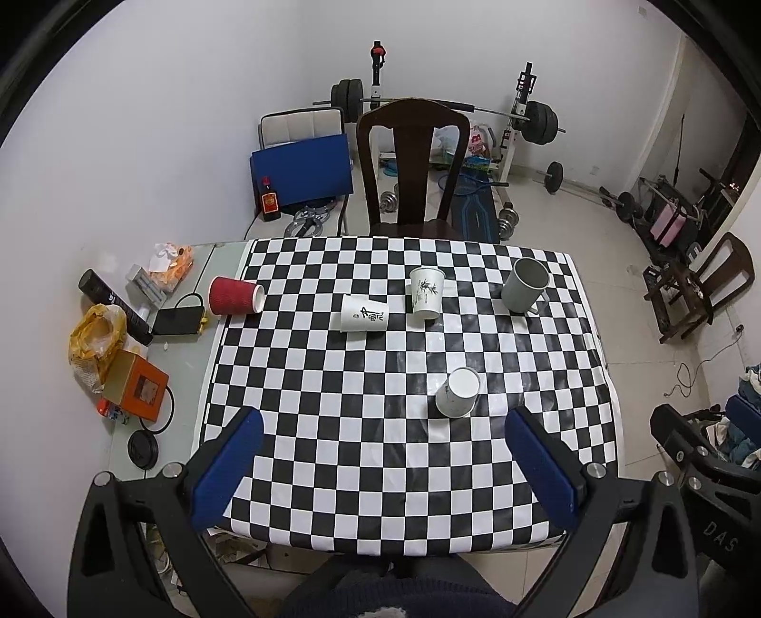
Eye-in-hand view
From one end to the other, the white paper cup seen at column 426, row 280 is roughly four inches.
In this image, the depth of the white paper cup seen at column 426, row 280 is roughly twenty-two inches.
Seen from the camera, the orange box lies at a depth of sixteen inches.
In camera coordinates, the red cup seen at column 231, row 297 has a depth of twenty-two inches.
The actual distance between the orange box seen at column 136, row 385 and the white paper cup seen at column 426, row 280 is close to twenty-five inches.
